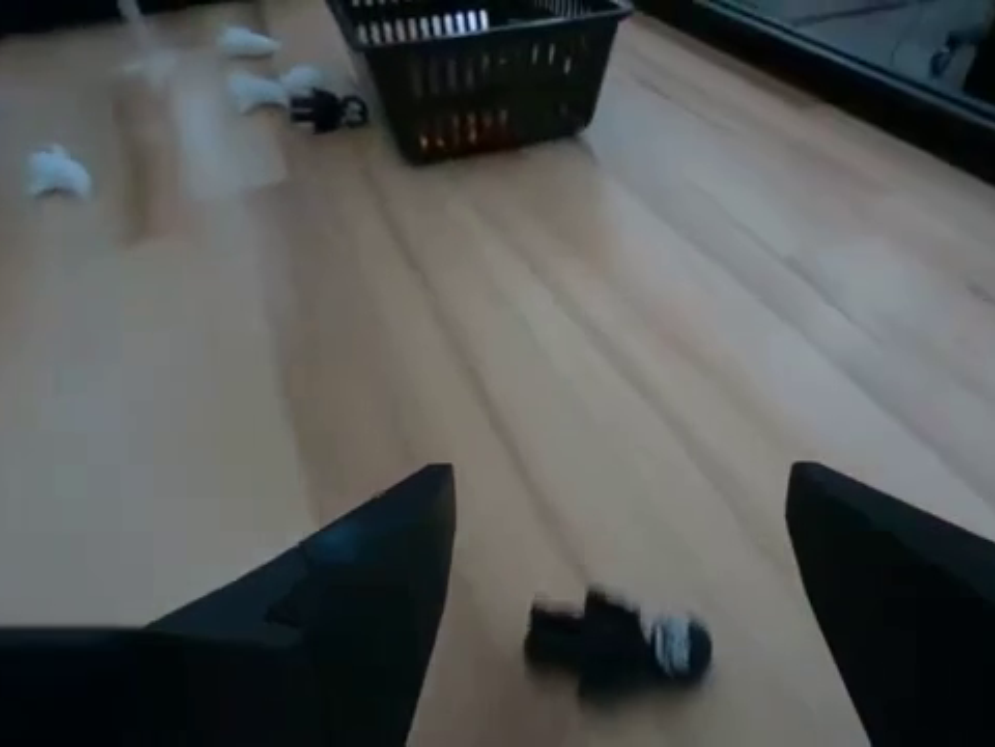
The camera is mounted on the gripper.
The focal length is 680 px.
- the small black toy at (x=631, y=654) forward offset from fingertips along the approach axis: 0.8 centimeters
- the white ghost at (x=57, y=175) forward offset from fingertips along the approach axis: 20.5 centimeters
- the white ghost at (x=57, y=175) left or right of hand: left
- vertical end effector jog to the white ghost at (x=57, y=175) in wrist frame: up by 3.6 centimeters
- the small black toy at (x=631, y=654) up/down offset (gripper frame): down by 4.1 centimeters
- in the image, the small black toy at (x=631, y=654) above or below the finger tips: below
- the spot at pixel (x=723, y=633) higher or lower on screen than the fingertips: lower
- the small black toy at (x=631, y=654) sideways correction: right by 0.5 centimeters
